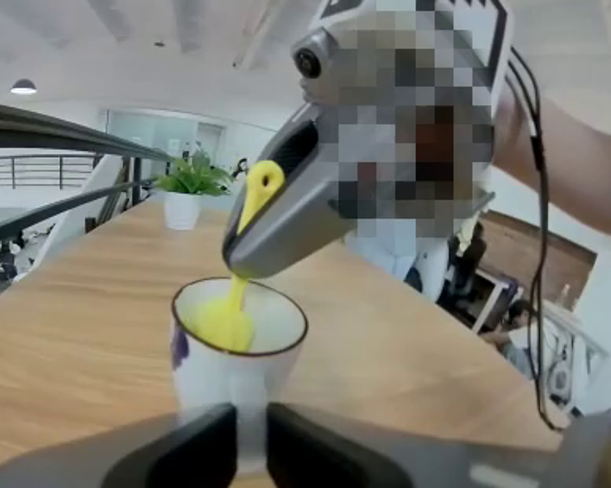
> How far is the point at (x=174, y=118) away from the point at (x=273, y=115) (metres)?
2.382 m.
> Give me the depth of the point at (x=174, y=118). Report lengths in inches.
198.5 in.
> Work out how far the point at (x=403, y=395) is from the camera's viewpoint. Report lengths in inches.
8.8 in.
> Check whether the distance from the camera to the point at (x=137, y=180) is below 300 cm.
Yes.
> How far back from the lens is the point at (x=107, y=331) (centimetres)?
16.8 cm.
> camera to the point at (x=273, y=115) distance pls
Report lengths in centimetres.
544.6 cm.
